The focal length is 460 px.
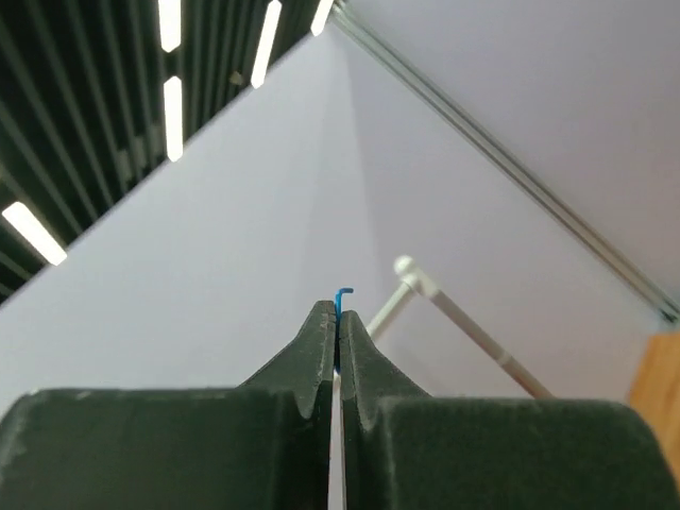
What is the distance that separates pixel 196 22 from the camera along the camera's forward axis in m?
2.74

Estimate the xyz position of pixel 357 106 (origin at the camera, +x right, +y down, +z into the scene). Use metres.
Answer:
(0.034, -0.287, 0.891)

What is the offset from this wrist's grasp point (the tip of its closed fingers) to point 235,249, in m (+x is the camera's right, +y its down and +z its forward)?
(-0.168, -0.029, 0.590)

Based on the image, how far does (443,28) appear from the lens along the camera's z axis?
82.4cm

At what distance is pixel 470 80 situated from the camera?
0.87 metres

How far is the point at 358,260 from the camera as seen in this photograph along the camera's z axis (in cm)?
79.9

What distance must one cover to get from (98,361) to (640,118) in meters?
0.90

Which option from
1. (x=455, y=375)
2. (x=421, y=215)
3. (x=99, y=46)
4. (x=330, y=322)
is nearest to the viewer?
(x=330, y=322)

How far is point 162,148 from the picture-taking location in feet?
11.04

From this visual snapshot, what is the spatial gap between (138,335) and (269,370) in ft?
2.09

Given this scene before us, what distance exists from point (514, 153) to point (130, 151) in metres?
2.81

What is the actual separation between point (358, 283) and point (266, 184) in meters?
0.23

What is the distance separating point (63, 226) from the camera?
298.7cm

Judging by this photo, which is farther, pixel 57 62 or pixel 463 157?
pixel 57 62

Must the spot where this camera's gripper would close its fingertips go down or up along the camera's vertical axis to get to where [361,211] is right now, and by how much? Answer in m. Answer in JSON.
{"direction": "up", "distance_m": 0.097}

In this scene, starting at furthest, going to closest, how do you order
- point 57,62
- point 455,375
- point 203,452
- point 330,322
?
point 57,62 > point 455,375 > point 330,322 > point 203,452

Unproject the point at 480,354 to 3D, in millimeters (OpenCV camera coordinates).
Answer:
(252, 178, 819)

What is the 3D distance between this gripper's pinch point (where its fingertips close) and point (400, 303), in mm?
435

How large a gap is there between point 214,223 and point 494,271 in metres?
0.53

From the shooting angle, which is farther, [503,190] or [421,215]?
[503,190]

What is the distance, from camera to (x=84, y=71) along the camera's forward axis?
7.311 ft

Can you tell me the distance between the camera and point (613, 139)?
0.78 meters

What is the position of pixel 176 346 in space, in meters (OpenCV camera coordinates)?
(-0.239, 0.135, 0.670)

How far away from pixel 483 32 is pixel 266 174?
0.45 m

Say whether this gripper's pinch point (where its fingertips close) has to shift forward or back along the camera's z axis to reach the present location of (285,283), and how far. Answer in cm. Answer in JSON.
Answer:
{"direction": "forward", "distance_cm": 59.9}

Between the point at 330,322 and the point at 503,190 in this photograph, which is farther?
the point at 503,190

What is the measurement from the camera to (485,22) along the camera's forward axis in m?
0.77
